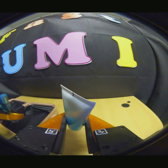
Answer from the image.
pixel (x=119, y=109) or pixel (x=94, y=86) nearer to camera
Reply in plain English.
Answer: Of pixel (x=119, y=109) and pixel (x=94, y=86), the one in front from the camera's view is pixel (x=119, y=109).
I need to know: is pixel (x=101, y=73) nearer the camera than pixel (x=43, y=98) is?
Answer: yep
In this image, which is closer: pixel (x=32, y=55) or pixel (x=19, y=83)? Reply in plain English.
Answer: From the camera's viewpoint, the closer of pixel (x=32, y=55) and pixel (x=19, y=83) is pixel (x=32, y=55).
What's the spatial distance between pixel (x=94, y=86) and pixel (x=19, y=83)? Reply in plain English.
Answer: Going straight from pixel (x=94, y=86) to pixel (x=19, y=83) covers 62.3cm.
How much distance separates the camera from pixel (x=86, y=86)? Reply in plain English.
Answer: The distance between the lens and pixel (x=86, y=86) is 48.8cm.
